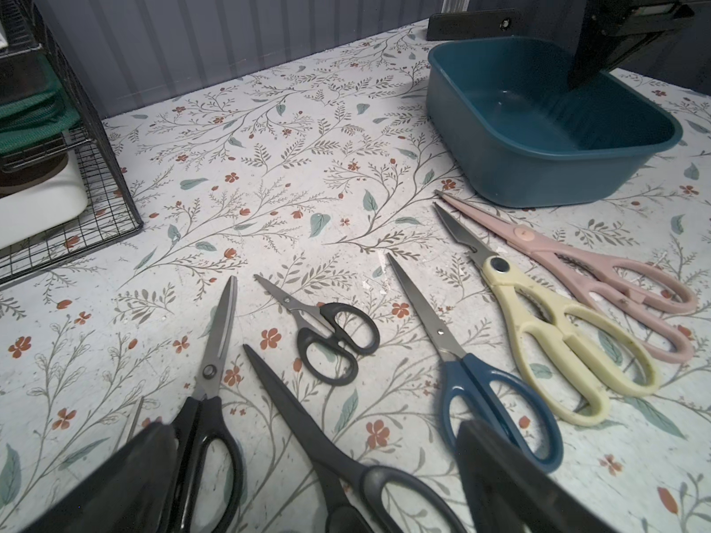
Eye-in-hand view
how far is the blue-handled scissors at (470,376) off the gripper centerline, left or right in centimetres? No need to be exact. Format: JSON Count right as positive.
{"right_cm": 11}
Distance between end-effector fingertips and the small black scissors at (325,313) in centimetres? No need to be exact. Format: JSON
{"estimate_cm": 14}
The blue-handled scissors at (470,376): how far in front of the fingers, along the direction the hand points in centimetres? No need to be exact. Format: JSON
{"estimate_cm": 8}
